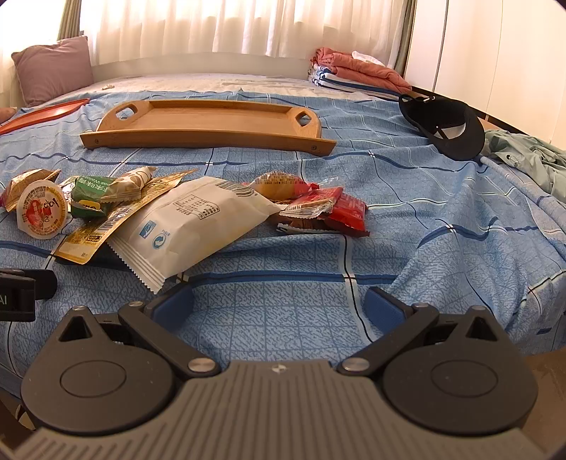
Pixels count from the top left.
- Check the photo: how much farther is the spot at pixel [390, 65] than the spot at pixel [194, 233]? (in centimetres)
= 138.8
- Depth comparison between the spot at pixel [57, 242] and the spot at pixel [232, 96]: which is farther?
= spot at pixel [232, 96]
- The spot at pixel [296, 127] farther than the spot at pixel [122, 162] by? (in centimetres)
= 17.1
- what is distance of the spot at pixel [342, 274] to the camera
(in centimetres)
= 16.5
- what is distance between the spot at pixel [232, 96] and the spot at pixel [57, 242]
(in centimetres)
= 55.6
- Please estimate how far the spot at pixel [342, 274] lies from the spot at pixel [390, 65]. (in centimetres)
= 196.1
